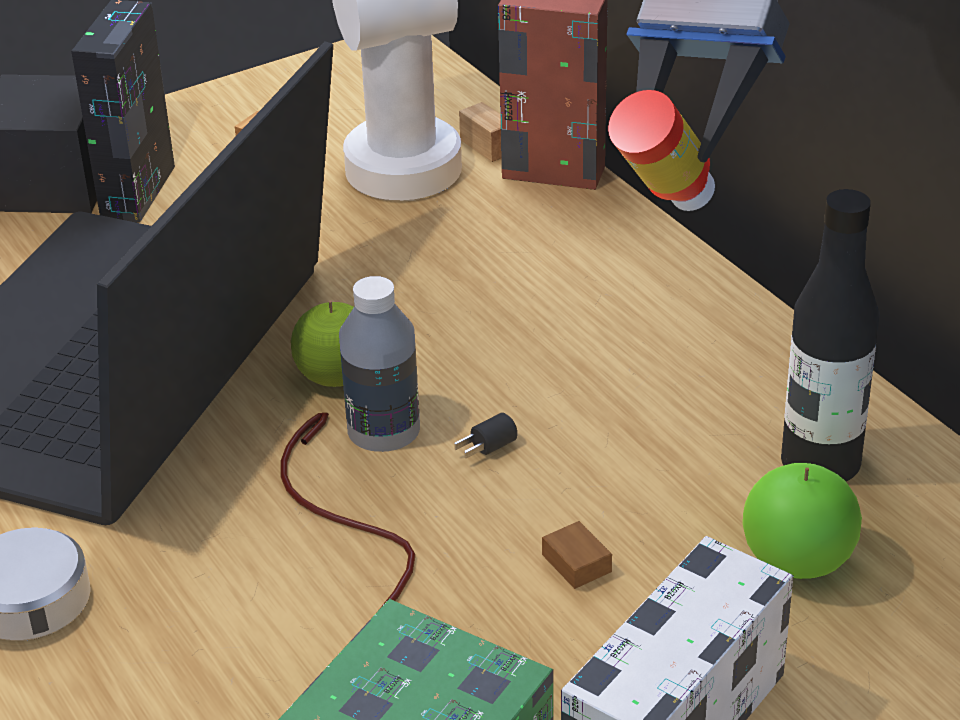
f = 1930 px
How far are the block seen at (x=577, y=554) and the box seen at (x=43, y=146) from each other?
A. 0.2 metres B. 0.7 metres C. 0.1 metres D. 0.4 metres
B
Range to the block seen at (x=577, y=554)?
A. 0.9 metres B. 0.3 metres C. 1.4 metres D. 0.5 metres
C
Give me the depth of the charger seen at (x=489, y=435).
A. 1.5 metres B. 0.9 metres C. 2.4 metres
A
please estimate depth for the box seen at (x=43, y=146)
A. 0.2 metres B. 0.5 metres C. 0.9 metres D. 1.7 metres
D
